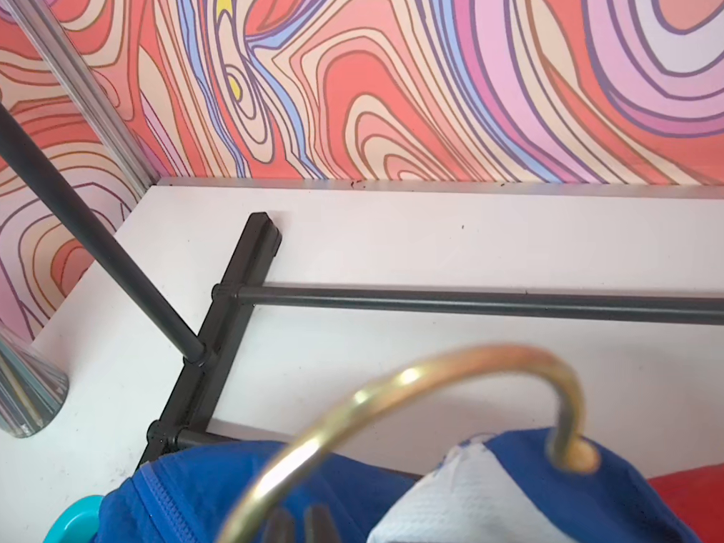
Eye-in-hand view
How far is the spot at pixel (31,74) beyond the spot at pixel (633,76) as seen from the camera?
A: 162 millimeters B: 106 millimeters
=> A
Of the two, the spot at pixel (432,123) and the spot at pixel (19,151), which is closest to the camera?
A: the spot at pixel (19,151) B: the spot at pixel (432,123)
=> A
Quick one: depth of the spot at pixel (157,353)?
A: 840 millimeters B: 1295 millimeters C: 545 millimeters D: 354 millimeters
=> C
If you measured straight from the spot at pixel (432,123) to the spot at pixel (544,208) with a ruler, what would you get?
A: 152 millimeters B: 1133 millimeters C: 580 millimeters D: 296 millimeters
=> A
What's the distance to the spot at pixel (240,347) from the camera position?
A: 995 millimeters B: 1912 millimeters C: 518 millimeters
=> C
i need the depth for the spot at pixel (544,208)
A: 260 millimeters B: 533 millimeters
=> B
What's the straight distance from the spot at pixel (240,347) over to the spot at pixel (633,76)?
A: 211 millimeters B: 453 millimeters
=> B
